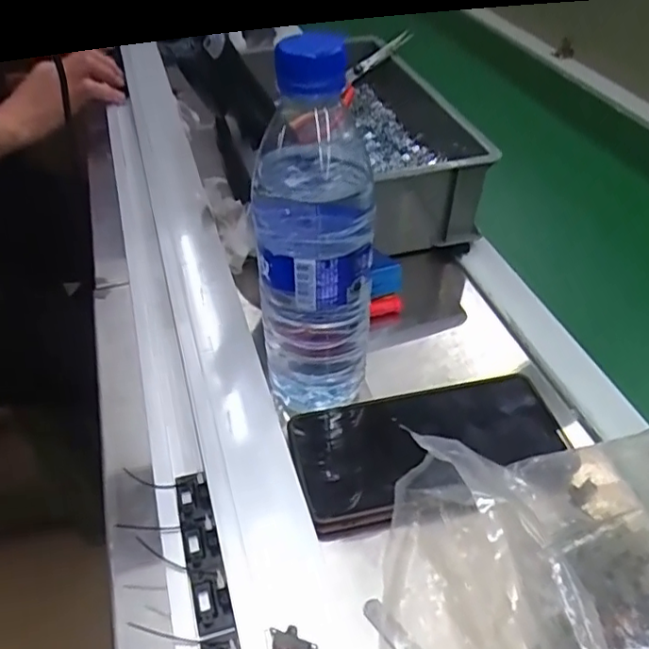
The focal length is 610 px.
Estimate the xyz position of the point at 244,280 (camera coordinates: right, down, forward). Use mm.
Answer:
(-68, -37, 522)

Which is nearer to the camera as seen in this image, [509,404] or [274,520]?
[509,404]

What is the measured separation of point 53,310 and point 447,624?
3.104 ft

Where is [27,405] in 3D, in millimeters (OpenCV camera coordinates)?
(-524, 142, 1081)

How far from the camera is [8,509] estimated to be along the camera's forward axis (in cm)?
115.6

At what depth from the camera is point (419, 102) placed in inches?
24.31

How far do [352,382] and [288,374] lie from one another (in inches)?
1.67

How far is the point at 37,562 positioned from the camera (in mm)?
1211

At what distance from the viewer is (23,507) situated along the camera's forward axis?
1.150 meters

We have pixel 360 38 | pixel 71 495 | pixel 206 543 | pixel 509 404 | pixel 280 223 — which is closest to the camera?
pixel 206 543

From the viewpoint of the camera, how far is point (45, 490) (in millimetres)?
1143

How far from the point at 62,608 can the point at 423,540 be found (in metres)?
1.187

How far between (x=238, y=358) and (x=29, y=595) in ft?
3.100

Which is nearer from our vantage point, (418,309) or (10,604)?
(418,309)

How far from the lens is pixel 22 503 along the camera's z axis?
115.0 cm

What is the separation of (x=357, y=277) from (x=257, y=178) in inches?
2.96

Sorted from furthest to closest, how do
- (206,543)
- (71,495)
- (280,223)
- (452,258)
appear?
(71,495)
(452,258)
(280,223)
(206,543)

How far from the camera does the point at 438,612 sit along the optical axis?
30.5 cm

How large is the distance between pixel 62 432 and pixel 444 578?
95.3 cm

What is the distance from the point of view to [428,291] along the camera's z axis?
55.6 cm

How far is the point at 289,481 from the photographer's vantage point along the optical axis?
723 millimetres

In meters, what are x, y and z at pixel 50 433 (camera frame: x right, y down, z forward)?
(-0.497, 0.198, 1.111)

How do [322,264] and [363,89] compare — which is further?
[363,89]
